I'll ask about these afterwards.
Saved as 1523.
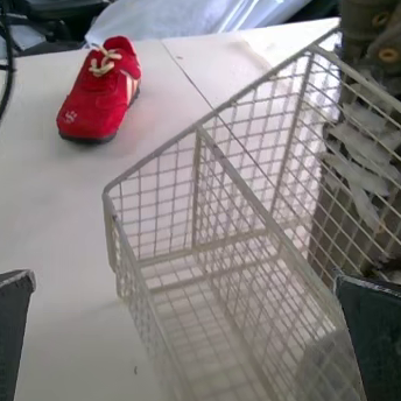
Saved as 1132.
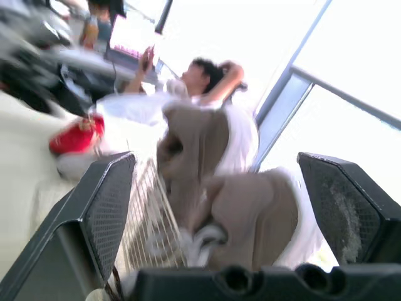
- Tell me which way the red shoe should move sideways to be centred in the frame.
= right
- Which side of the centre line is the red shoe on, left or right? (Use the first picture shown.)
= left
